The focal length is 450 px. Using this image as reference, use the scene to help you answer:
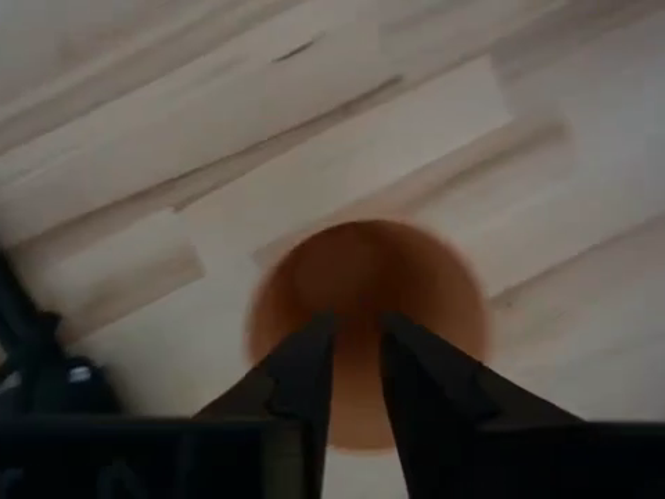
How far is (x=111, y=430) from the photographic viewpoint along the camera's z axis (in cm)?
3.4

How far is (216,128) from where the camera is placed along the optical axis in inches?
10.11

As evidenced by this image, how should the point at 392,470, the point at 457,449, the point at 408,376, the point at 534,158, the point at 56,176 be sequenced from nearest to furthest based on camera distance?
the point at 457,449, the point at 408,376, the point at 56,176, the point at 534,158, the point at 392,470

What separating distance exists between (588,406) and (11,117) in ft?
1.313

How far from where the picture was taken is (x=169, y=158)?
0.257m

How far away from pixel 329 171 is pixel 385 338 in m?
0.183

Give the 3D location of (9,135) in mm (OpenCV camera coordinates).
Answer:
(-184, -65, 246)

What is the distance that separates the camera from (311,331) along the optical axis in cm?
9.0

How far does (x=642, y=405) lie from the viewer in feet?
1.007

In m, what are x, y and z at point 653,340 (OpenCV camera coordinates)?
(0.211, 0.060, 0.301)

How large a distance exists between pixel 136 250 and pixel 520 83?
0.248 m

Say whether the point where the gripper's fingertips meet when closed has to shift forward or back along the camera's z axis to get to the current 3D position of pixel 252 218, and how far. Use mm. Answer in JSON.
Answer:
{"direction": "forward", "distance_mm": 156}

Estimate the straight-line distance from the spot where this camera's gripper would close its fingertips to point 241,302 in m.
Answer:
0.174

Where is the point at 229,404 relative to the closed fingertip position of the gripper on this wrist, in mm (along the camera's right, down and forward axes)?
(-20, 1, -49)

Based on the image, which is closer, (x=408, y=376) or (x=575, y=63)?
(x=408, y=376)

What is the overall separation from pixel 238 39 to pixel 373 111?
86mm

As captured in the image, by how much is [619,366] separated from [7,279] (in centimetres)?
38.3

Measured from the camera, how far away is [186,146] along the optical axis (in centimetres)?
25.7

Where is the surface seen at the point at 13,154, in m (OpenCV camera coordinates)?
(-0.183, -0.054, 0.248)

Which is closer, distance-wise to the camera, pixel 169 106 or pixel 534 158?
pixel 169 106

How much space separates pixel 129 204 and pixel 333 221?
120mm

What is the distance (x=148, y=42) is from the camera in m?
0.247

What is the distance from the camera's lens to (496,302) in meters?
0.287

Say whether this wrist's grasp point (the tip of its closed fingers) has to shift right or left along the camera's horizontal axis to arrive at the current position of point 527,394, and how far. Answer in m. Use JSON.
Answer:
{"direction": "right", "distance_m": 0.023}

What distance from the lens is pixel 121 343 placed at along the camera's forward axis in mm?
269

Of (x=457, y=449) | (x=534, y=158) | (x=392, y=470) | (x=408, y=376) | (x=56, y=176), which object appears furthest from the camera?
(x=392, y=470)

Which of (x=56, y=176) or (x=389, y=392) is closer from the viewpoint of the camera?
(x=389, y=392)
